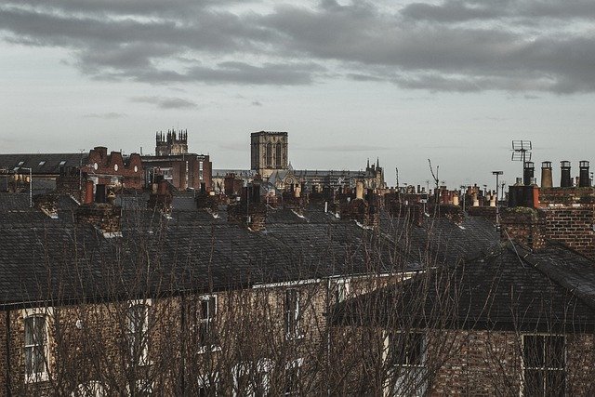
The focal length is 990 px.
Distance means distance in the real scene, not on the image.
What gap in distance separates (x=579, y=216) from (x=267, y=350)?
12.2 metres

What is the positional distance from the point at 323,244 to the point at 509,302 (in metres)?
13.7

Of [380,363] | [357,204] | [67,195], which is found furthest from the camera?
[67,195]

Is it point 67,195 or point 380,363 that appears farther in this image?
point 67,195

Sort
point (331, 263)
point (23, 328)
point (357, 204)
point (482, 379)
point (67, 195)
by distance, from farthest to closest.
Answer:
point (67, 195) → point (357, 204) → point (331, 263) → point (23, 328) → point (482, 379)

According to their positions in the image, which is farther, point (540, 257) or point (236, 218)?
point (236, 218)

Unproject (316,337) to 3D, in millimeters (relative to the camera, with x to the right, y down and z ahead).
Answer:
(484, 3545, 25203)

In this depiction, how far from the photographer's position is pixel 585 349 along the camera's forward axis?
54.2 ft

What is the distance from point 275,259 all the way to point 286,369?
612 inches

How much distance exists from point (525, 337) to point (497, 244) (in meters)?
3.90

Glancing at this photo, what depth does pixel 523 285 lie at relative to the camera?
61.2 ft

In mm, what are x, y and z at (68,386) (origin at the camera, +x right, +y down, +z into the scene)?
(-2649, 2171, 11461)

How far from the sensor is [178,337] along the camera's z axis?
1423 centimetres

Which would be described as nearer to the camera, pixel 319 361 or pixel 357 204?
pixel 319 361

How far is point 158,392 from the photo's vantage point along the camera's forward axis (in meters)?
11.5

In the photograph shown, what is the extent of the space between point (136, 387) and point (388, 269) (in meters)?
17.4

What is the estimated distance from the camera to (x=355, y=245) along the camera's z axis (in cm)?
3162

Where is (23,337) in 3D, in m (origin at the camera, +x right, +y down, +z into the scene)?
(-5.64, 2.85, 20.41)

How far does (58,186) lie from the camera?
4684cm

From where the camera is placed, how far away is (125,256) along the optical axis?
24.1 meters

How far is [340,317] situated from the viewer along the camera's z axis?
1866 centimetres

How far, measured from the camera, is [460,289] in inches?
671

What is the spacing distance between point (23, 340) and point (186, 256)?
21.2 ft
